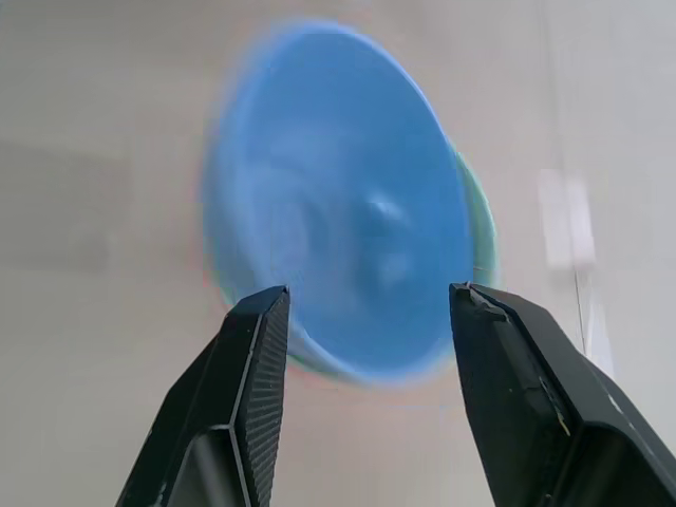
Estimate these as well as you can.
Measured from the camera, the surface at [547, 92] is 38.0 centimeters away.
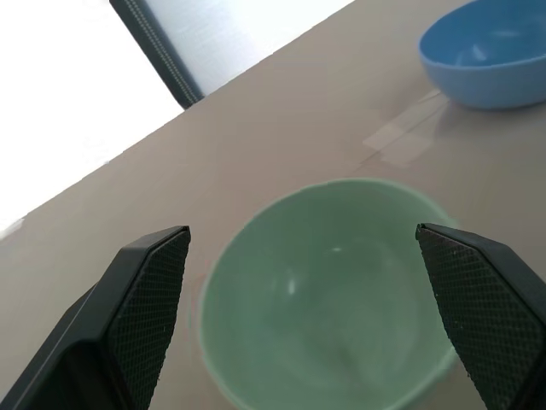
Measured from the camera, the surface at [141, 73] is 79.4 centimeters away.
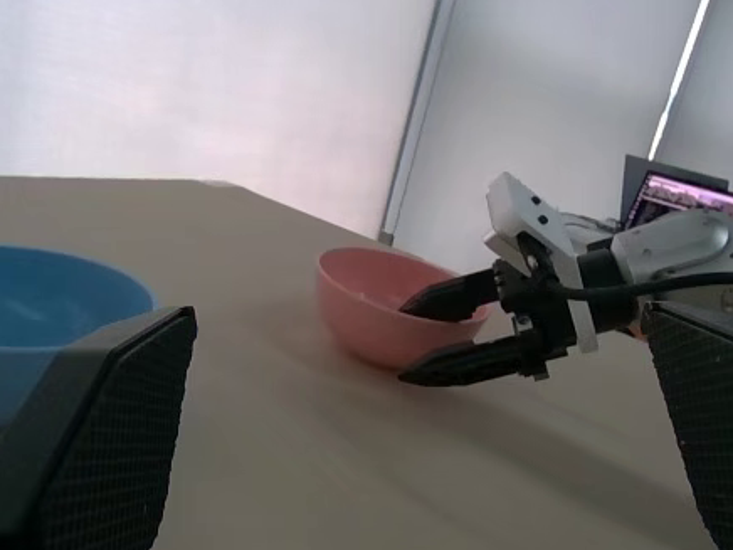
Measured from the camera, the surface at [540, 404] is 45.6 centimeters away.
